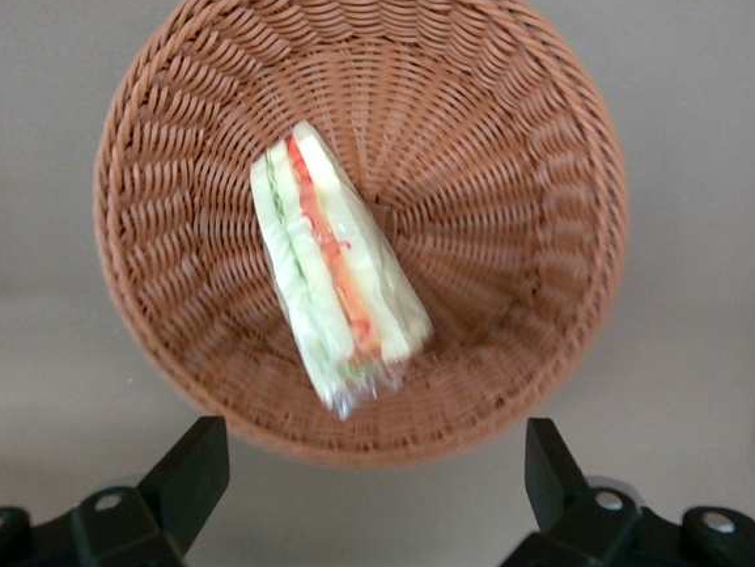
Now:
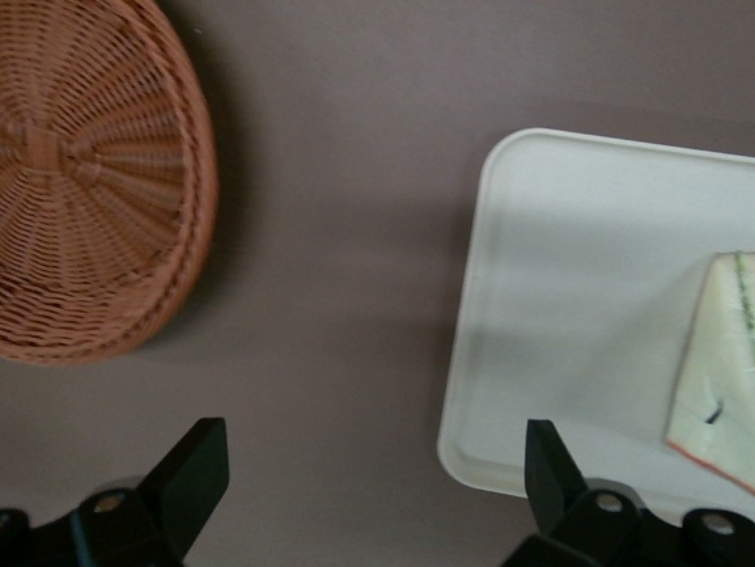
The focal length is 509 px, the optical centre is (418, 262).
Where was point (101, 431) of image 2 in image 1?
[398, 520]
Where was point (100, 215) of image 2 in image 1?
[428, 289]
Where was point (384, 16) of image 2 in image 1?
[737, 43]
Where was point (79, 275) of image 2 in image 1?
hidden
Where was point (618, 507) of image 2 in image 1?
on the gripper
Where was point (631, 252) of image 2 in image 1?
out of view
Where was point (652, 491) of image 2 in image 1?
out of view
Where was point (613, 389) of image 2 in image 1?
out of view
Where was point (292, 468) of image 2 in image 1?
hidden
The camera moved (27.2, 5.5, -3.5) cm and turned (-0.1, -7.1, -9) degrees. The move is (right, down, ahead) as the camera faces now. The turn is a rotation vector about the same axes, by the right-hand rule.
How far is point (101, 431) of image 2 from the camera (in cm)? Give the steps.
Match in image 1: (398, 520)
Lens distortion: small
Without the rotation = (398, 520) rotated by (0.1, 7.1, 9) degrees = (421, 517)
Parallax in x = 421 - 101 = 320 px
Pixels from centre = 421 - 418 = 3 px
Depth = (focal length * move right - pixels from centre * move ahead) / parallax = (509 * 27.2 - 3 * (-3.5)) / 320 = (13844.8 - (-10.5)) / 320 = 13855.3 / 320 = 43.3 cm
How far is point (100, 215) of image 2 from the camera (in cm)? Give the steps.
Match in image 1: (428, 289)
Lens distortion: small
Without the rotation = (428, 289) rotated by (0.1, 7.1, 9) degrees = (487, 295)
Parallax in x = 487 - 100 = 387 px
Pixels from centre = 487 - 418 = 69 px
Depth = (focal length * move right - pixels from centre * move ahead) / parallax = (509 * 27.2 - 69 * (-3.5)) / 387 = (13844.8 - (-241.5)) / 387 = 14086.3 / 387 = 36.4 cm
